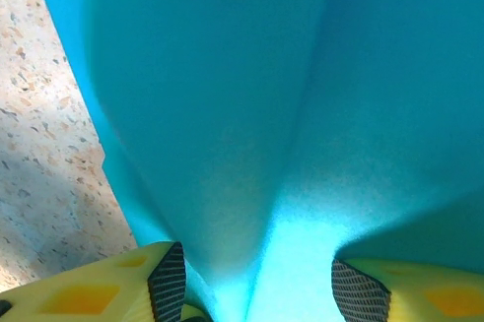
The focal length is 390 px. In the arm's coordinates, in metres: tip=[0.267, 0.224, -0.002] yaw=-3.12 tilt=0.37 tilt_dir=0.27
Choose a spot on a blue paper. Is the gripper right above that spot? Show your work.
Blue paper: at (353, 88)
Where the gripper would land: (270, 258)
Offset right in the picture ≈ 0.014 m
Offset up in the picture ≈ 0.049 m
Picture right, in the arm's axes = (cos(yaw), sin(yaw)) = (cos(-3.12), sin(-3.12)) = (-1.000, -0.022)
Picture up, in the arm's axes = (-sin(yaw), cos(yaw)) = (0.022, -1.000)
Move = offset right * picture right + offset up * picture up = 0.014 * (-1.000, -0.022) + 0.049 * (0.022, -1.000) = (-0.013, -0.049) m
New position = tip + move = (0.267, 0.224) + (-0.013, -0.049) = (0.254, 0.175) m
Distance to move = sqrt((-0.013)^2 + (-0.049)^2) = 0.051 m
Lined up (within 0.02 m)? 0.051 >= 0.02, so no
